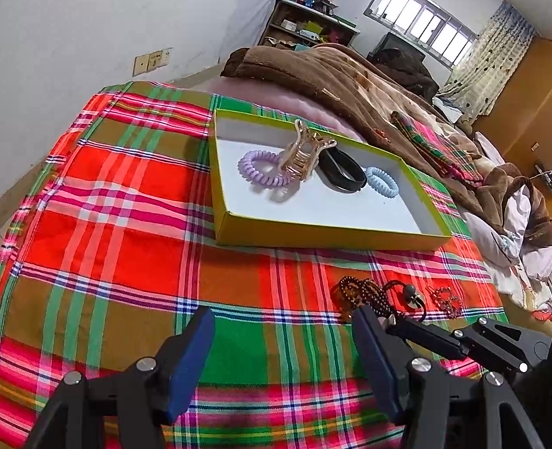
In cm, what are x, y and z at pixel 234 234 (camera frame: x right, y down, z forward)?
(-2.9, 0.7, 18.7)

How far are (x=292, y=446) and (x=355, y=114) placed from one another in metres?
0.556

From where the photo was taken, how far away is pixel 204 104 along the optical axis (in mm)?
317

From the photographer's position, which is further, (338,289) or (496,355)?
(338,289)

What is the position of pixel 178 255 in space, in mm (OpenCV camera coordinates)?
(-67, 20, 177)

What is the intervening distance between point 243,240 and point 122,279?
90 mm

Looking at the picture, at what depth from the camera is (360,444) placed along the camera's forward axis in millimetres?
129

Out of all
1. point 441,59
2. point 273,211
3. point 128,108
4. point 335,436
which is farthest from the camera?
point 441,59

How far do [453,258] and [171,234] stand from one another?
0.350 meters

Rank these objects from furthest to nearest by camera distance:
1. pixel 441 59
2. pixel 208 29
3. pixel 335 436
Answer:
pixel 441 59 > pixel 208 29 > pixel 335 436

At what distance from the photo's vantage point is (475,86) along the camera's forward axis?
6.024 feet

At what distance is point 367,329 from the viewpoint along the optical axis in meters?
0.091

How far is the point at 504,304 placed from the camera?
0.608 metres

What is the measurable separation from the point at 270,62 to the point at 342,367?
0.535m

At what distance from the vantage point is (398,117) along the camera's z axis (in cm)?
76.1

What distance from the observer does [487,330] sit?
0.481 ft

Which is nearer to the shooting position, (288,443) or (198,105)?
(288,443)

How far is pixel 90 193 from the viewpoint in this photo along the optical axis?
0.173 meters

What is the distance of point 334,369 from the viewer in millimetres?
164

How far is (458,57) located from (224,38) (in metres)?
2.208

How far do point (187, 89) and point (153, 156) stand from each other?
0.530ft

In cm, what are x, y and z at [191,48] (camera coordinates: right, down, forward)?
(-45.7, -94.8, 117.9)
